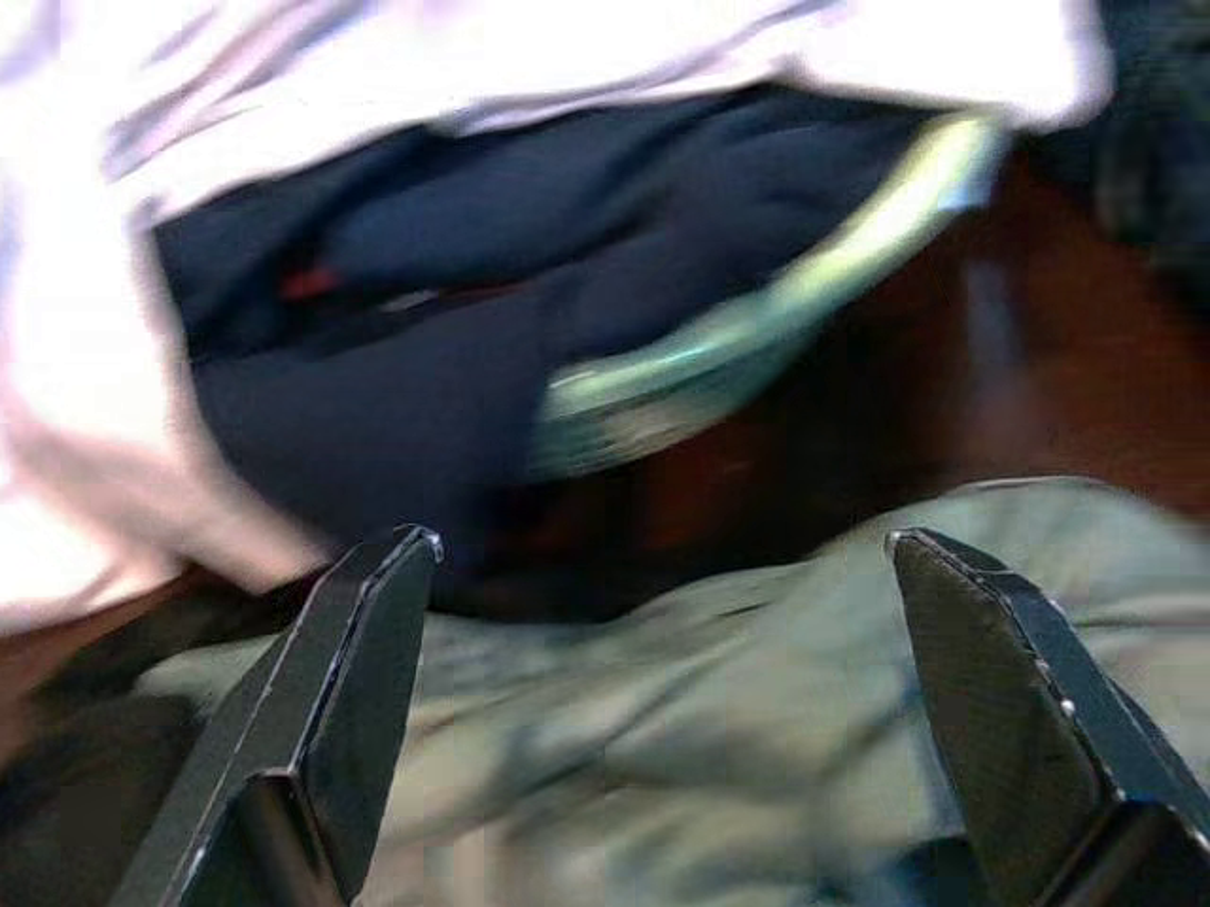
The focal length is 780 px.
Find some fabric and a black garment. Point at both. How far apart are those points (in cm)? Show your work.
Fabric: pixel (715, 747), depth ≈ 14.4 cm
Black garment: pixel (367, 416), depth ≈ 16.6 cm
Difference in the image plane ≈ 9.5 cm
Depth difference = 16.6 - 14.4 = 2.2 cm
Distance = sqrt(difference in the image plane^2 + depth difference^2) = sqrt(9.5^2 + 2.2^2) = 9.8 cm
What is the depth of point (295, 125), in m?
0.175
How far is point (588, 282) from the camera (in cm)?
16.7
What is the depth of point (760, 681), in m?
0.149
